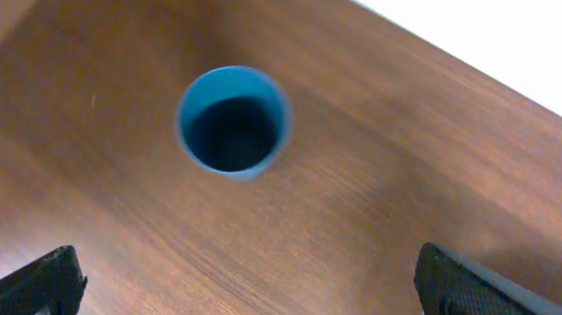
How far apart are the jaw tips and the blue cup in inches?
11.8 inches
